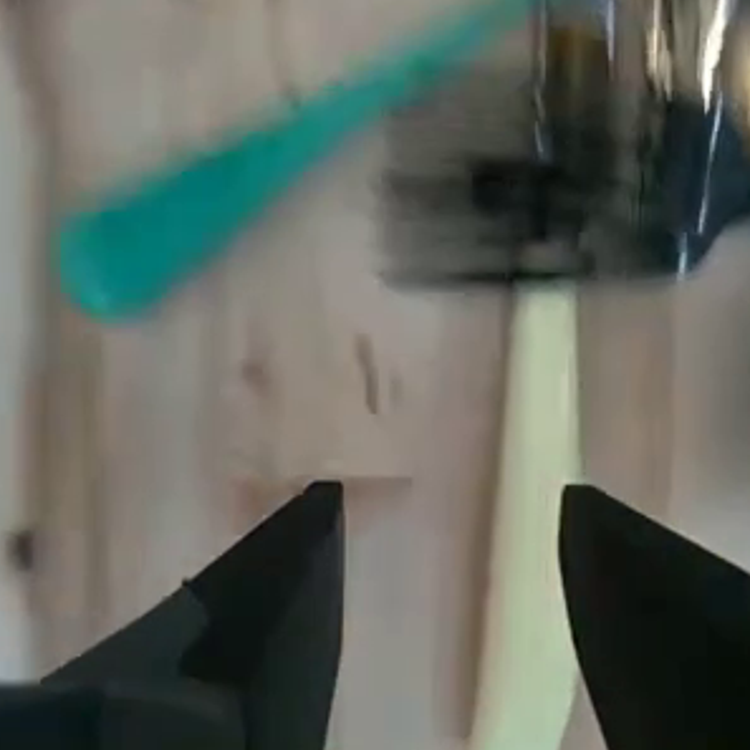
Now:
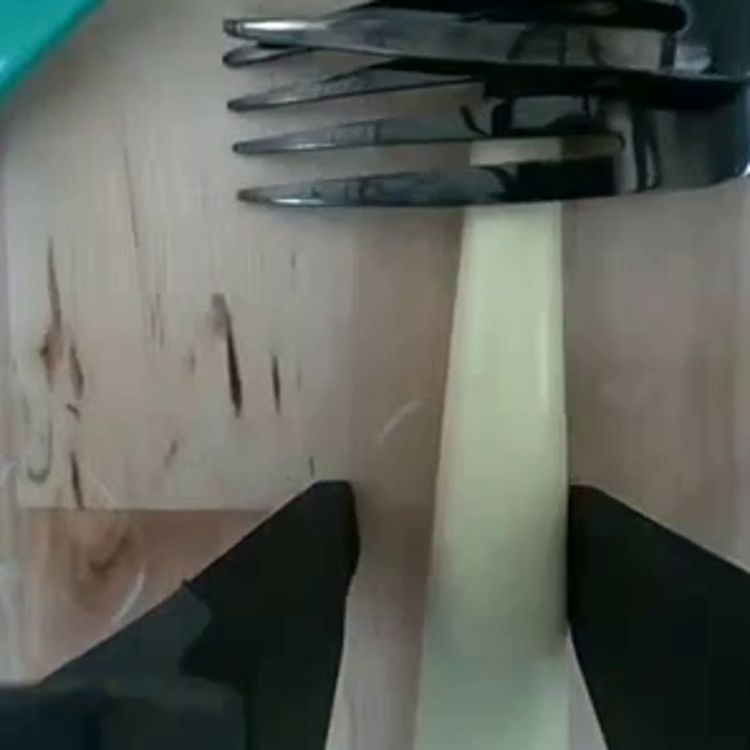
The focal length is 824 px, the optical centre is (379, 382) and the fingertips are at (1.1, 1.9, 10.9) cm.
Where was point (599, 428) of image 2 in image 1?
[591, 422]
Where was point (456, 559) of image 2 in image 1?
[510, 516]
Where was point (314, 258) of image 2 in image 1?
[423, 312]
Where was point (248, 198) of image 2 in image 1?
[380, 272]
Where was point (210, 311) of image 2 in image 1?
[356, 346]
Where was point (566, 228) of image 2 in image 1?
[578, 300]
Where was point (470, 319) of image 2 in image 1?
[521, 358]
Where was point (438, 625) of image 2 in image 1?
[500, 559]
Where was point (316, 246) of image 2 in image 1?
[424, 304]
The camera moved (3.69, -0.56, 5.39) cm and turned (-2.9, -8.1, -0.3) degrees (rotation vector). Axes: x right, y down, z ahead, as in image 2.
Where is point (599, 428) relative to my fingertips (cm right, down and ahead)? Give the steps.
Match in image 1: (591, 422)
Lens distortion: small
With the camera's turn undone = (591, 422) rotated by (2.9, 8.1, 0.3) degrees = (720, 383)
Parallax in x = 720 - 599 = 121 px
Pixels from centre = 720 - 379 = 341 px
Depth = (focal length * move right - pixels from centre * move ahead) / parallax = (824 * 3.69 - 341 * 5.39) / 121 = (3040.56 - 1837.99) / 121 = 1202.57 / 121 = 9.9 cm
Right of the camera = (x - centre x) * depth / focal length = (599 - 379) * 9.9 / 824 = 2.6 cm
Down from the camera = (y - centre y) * depth / focal length = (428 - 382) * 9.9 / 824 = 0.6 cm
Offset = (right, down, depth) - fingertips = (2.6, 0.6, 9.9) - (1.1, 1.9, 10.9) = (1.5, -1.3, -1.0) cm
Would closing now pinch that exact spot? maybe
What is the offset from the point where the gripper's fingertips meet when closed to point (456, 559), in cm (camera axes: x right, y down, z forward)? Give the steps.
Match in image 1: (510, 516)
Lens distortion: small
With the camera's turn undone = (510, 516) rotated by (2.9, 8.1, 0.3) degrees = (631, 478)
Parallax in x = 631 - 456 = 175 px
Pixels from centre = 631 - 379 = 252 px
Depth = (focal length * move right - pixels from centre * move ahead) / parallax = (824 * 3.69 - 252 * 5.39) / 175 = (3040.56 - 1358.28) / 175 = 1682.28 / 175 = 9.6 cm
Right of the camera = (x - centre x) * depth / focal length = (456 - 379) * 9.6 / 824 = 0.9 cm
Down from the camera = (y - centre y) * depth / focal length = (559 - 382) * 9.6 / 824 = 2.1 cm
Offset = (right, down, depth) - fingertips = (0.9, 2.1, 9.6) - (1.1, 1.9, 10.9) = (-0.2, 0.2, -1.3) cm
Would closing now pinch that exact spot? yes
